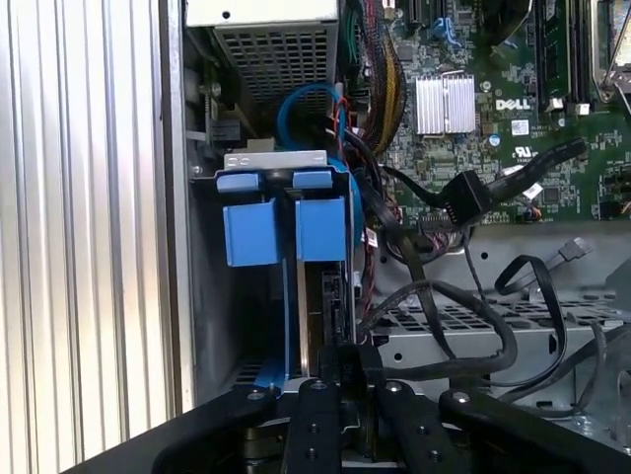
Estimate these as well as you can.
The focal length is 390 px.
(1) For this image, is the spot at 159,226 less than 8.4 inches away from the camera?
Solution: no
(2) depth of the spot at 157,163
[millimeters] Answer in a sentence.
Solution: Measured from the camera, the spot at 157,163 is 328 millimeters away.
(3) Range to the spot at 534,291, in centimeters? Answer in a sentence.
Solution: The distance from the camera to the spot at 534,291 is 31.0 centimeters.
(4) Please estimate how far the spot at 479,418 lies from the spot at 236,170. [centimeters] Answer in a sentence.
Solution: As the crow flies, the spot at 479,418 to the spot at 236,170 is 12.7 centimeters.
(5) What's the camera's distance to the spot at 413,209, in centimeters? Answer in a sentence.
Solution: The z-distance from the camera to the spot at 413,209 is 30.0 centimeters.
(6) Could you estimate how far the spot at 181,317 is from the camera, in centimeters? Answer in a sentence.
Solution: The camera is separated from the spot at 181,317 by 15.7 centimeters.
